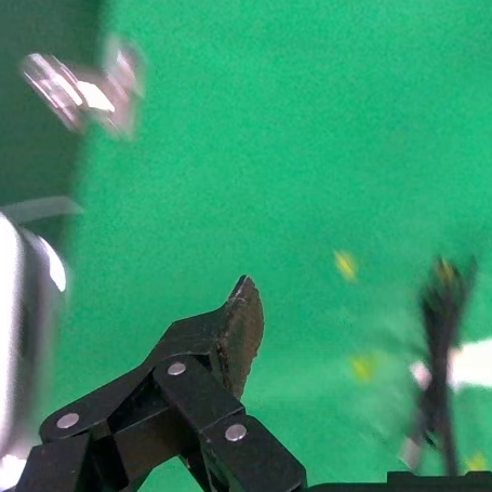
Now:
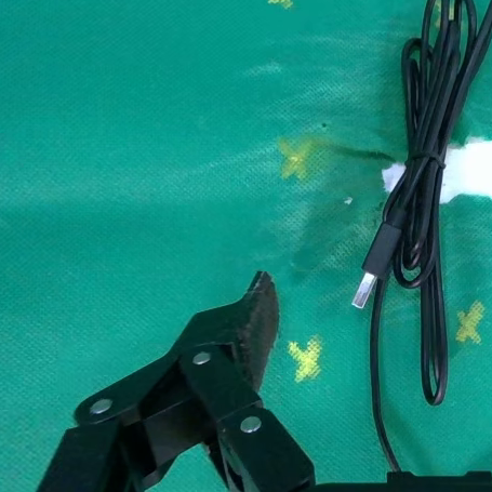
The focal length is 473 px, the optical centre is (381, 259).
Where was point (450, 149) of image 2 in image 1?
[454, 354]
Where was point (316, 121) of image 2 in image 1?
[369, 343]
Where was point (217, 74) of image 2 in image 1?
[309, 317]
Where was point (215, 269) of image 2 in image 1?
[310, 443]
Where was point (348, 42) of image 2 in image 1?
[386, 292]
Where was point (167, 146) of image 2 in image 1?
[279, 364]
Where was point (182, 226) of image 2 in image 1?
[289, 415]
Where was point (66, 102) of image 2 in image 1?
hidden
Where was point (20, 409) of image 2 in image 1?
out of view
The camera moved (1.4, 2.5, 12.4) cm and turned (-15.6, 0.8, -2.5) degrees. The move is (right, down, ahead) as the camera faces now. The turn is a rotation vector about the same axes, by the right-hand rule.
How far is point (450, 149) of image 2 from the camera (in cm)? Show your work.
Same point in image 1: (454, 354)
Lens distortion: small
Without the rotation = (454, 354) rotated by (15.6, -0.8, 2.5) degrees = (445, 227)
Parallax in y = 227 - 149 = 78 px
Pixels from centre = 227 - 259 = -32 px
Depth = (focal length * move down - pixels from centre * move ahead) / parallax = (473 * 2.5 - (-32) * 12.4) / 78 = (1182.5 - (-396.8)) / 78 = 1579.3 / 78 = 20.2 cm
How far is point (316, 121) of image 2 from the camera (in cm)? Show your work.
Same point in image 1: (369, 343)
Lens distortion: small
Without the rotation = (369, 343) rotated by (15.6, -0.8, 2.5) degrees = (362, 213)
Parallax in y = 213 - 121 = 92 px
Pixels from centre = 213 - 259 = -46 px
Depth = (focal length * move down - pixels from centre * move ahead) / parallax = (473 * 2.5 - (-46) * 12.4) / 92 = (1182.5 - (-570.4)) / 92 = 1752.9 / 92 = 19.1 cm
